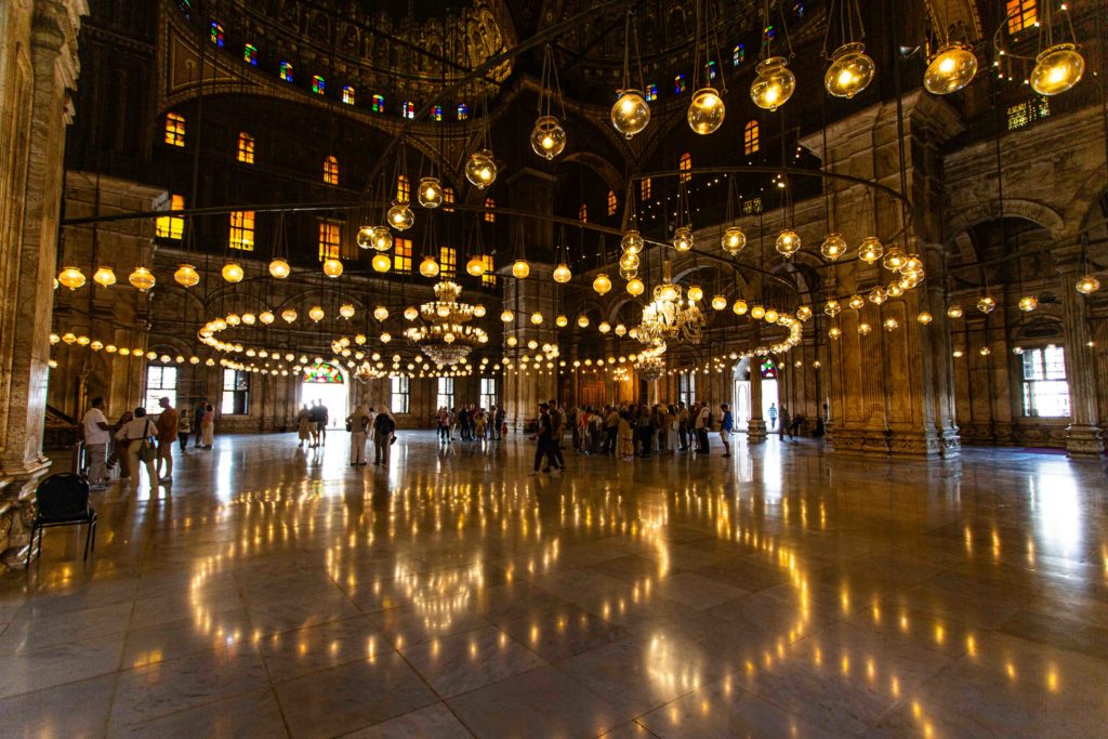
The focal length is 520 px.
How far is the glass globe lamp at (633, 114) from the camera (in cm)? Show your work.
Edges: (629, 89), (629, 139)
Actual span: about 37.0 cm
Span in pixels = 139 - 89 = 50 px
Distance = focal length * actual span / span in pixels = 520 * 37.0 / 50 = 384.8 cm
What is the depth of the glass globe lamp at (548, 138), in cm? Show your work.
Edges: (547, 115), (547, 160)
Actual span: about 38.4 cm
Span in pixels = 160 - 115 = 45 px
Distance = focal length * actual span / span in pixels = 520 * 38.4 / 45 = 443.7 cm
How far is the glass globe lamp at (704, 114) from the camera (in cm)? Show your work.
Edges: (706, 86), (706, 135)
Actual span: about 35.2 cm
Span in pixels = 135 - 86 = 49 px
Distance = focal length * actual span / span in pixels = 520 * 35.2 / 49 = 373.6 cm
